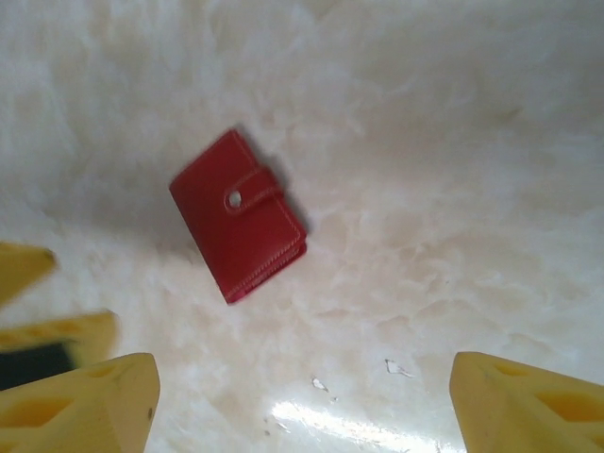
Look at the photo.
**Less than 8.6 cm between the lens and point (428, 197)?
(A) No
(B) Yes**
(A)

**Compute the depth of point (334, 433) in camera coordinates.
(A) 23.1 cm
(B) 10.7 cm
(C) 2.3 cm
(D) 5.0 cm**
(A)

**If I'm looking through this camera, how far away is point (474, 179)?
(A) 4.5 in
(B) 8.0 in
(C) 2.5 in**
(B)

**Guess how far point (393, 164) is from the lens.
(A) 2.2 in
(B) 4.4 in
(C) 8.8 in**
(C)

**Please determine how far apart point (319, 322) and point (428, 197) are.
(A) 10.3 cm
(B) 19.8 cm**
(A)

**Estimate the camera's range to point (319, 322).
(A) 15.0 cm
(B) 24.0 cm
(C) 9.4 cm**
(B)

